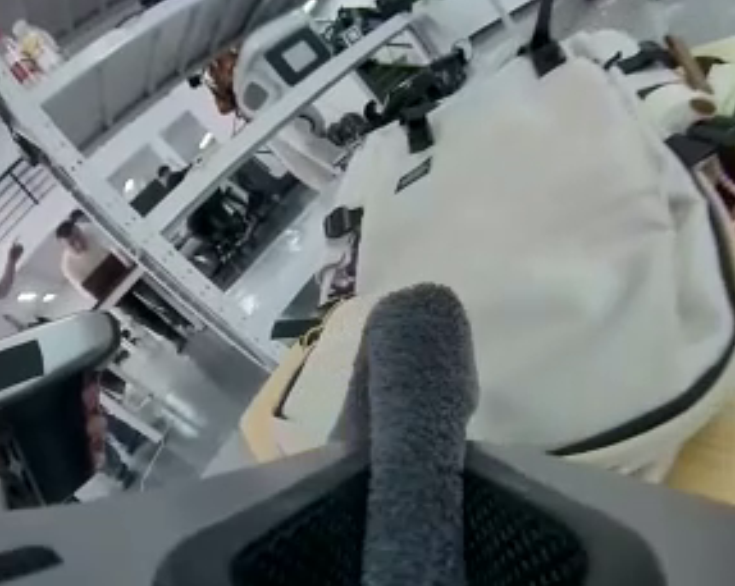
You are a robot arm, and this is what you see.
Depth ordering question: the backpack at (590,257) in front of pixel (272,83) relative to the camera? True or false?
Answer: true
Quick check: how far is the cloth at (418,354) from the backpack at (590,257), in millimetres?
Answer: about 119 millimetres
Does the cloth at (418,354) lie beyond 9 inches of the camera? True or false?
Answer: false
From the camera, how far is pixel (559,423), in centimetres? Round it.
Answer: about 13 centimetres
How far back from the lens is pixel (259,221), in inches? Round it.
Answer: about 186 inches
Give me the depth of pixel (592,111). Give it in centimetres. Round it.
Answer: about 21 centimetres
